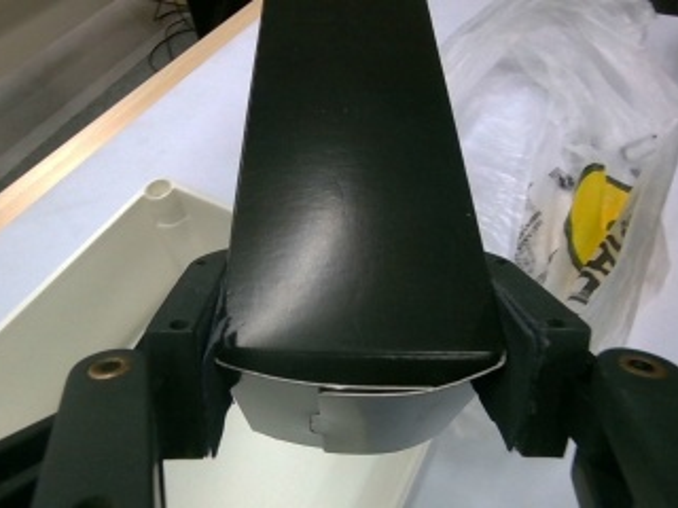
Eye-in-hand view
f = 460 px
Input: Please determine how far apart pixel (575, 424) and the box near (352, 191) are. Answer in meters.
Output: 0.057 meters
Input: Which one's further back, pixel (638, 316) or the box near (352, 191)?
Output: pixel (638, 316)
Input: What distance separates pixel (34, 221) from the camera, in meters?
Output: 0.369 meters
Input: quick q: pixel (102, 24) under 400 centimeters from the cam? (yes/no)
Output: yes
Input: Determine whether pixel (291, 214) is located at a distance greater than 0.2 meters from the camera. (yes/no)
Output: no
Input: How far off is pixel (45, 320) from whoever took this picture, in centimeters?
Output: 24.1 centimeters
